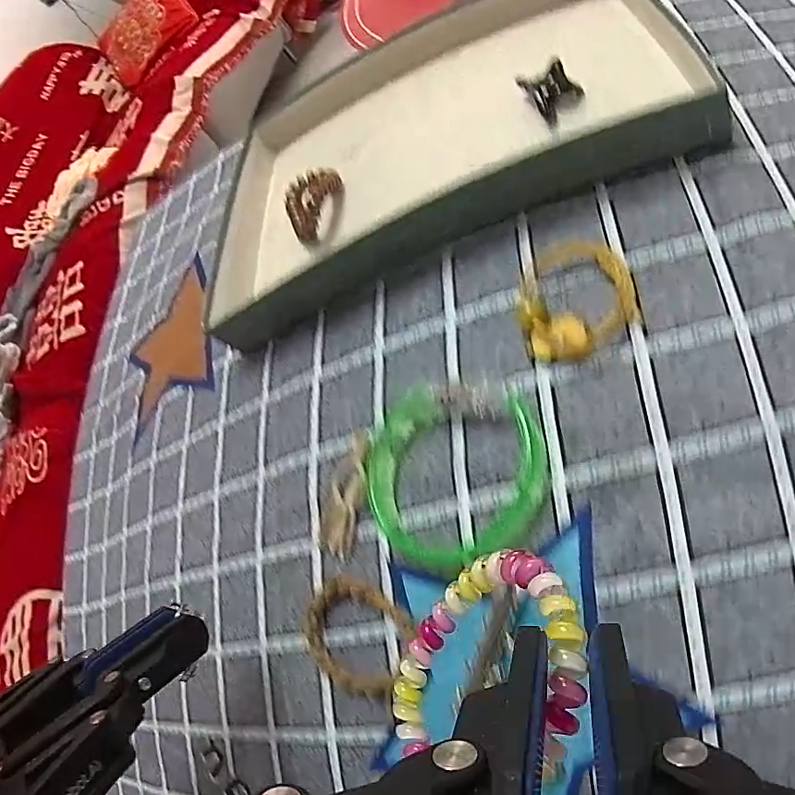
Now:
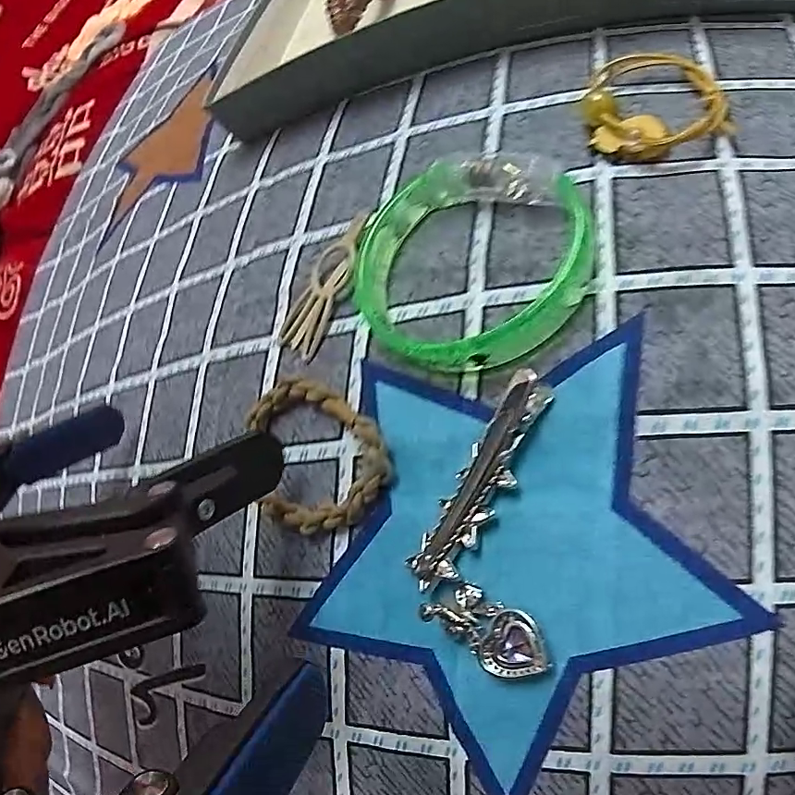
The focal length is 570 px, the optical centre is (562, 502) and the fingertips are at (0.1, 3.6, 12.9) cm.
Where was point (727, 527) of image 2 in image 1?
[672, 660]
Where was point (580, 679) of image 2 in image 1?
[585, 776]
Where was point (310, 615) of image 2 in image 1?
[382, 753]
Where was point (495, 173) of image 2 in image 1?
[459, 393]
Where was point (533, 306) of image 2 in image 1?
[507, 510]
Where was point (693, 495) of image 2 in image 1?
[644, 640]
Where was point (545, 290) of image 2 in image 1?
[513, 495]
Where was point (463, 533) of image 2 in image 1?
[485, 686]
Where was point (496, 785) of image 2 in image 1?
out of view
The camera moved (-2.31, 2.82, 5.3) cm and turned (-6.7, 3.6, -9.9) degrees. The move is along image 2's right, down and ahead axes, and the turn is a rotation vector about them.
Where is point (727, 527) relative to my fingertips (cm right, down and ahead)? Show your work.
Match in image 1: (672, 660)
Lens distortion: small
Without the rotation = (672, 660) rotated by (6.7, -3.6, 9.9) degrees = (611, 602)
Parallax in x = 611 - 727 = -116 px
Pixels from centre = 611 - 562 = 49 px
Depth = (focal length × move right - pixels from centre × move ahead) / parallax = (570 × (-2.31) - 49 × 5.3) / (-116) = (-1316.7 - 259.7) / (-116) = -1576.4 / (-116) = 13.6 cm
Right of the camera ≈ 4.1 cm
Down from the camera ≈ 0.6 cm
From the fingertips = (right, down, depth) - fingertips = (4.1, 0.6, 13.6) - (0.1, 3.6, 12.9) = (4.0, -3.0, 0.7) cm
Would the fingertips close on that exact spot? no
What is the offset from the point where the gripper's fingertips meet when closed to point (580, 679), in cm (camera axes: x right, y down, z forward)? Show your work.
Match in image 1: (585, 776)
Lens distortion: significant, but it mostly cancels in the depth
Without the rotation = (585, 776) rotated by (6.7, -3.6, 9.9) degrees = (509, 696)
Parallax in x = 509 - 580 = -71 px
Pixels from centre = 509 - 562 = -53 px
Depth = (focal length × move right - pixels from centre × move ahead) / parallax = (570 × (-2.31) - (-53) × 5.3) / (-71) = (-1316.7 - (-280.9)) / (-71) = -1035.8 / (-71) = 14.6 cm
Right of the camera ≈ 0.5 cm
Down from the camera ≈ 4.7 cm
From the fingertips = (right, down, depth) - fingertips = (0.5, 4.7, 14.6) - (0.1, 3.6, 12.9) = (0.4, 1.1, 1.7) cm
Would the fingertips close on that exact spot? maybe
